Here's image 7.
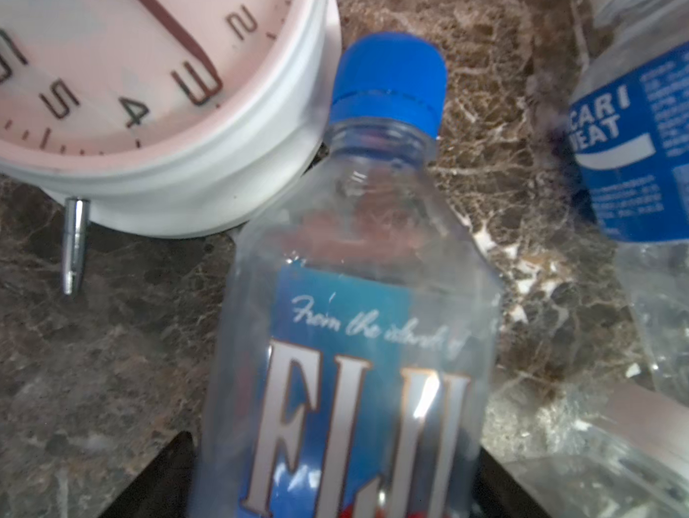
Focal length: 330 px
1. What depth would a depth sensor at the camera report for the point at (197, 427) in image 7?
4.6 inches
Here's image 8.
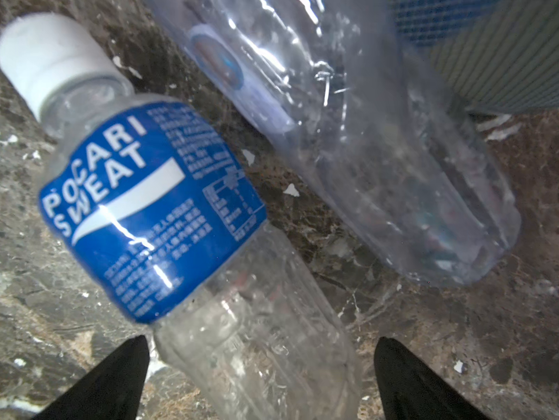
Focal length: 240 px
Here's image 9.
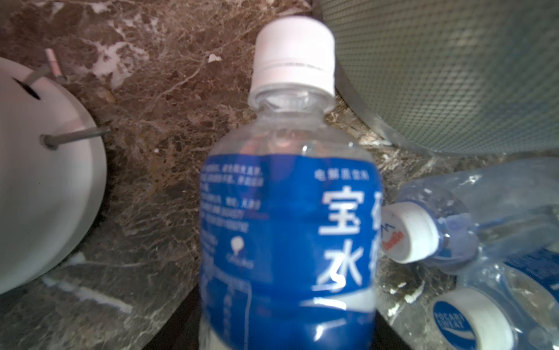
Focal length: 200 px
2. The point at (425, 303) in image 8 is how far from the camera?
5.8 inches
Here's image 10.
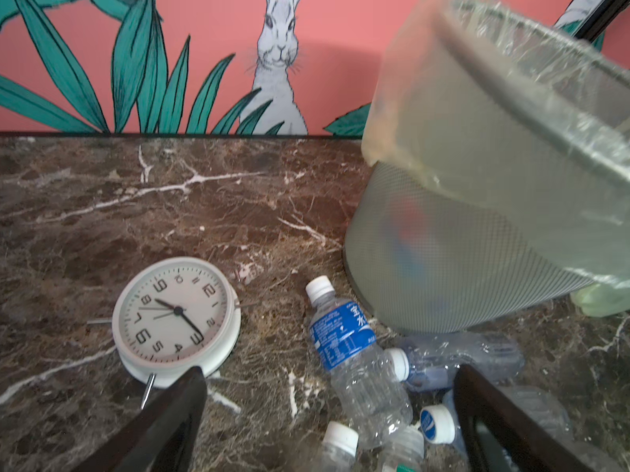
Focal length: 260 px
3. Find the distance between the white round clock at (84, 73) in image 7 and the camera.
2.9 inches
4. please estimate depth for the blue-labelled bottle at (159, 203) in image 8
2.3 inches
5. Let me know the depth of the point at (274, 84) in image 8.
3.0 inches
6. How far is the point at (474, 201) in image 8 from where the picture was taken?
3.3 inches
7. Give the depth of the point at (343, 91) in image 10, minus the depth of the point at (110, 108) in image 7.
17.2 inches
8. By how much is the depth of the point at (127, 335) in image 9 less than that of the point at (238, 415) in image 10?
6.2 inches
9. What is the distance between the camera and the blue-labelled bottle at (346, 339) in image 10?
10.8 inches
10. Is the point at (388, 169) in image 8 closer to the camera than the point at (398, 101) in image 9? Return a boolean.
true
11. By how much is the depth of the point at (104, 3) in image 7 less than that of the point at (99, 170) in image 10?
11.9 inches
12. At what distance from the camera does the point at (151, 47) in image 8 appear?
4.3 inches
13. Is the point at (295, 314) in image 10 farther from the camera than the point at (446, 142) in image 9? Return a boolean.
true
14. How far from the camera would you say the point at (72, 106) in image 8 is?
2.7 inches
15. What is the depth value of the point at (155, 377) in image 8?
5.0 inches
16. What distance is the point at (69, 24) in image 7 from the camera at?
2.9 inches
